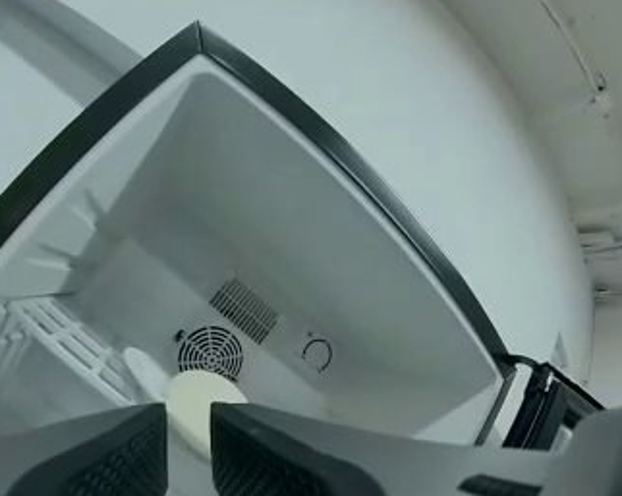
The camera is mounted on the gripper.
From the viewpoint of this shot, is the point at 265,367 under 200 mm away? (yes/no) No
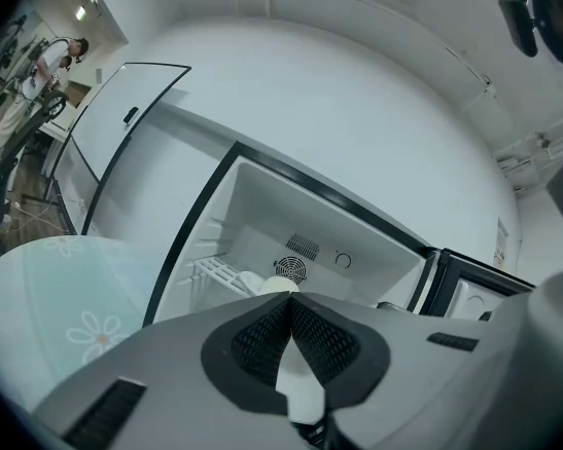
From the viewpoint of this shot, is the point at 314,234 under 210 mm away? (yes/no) No
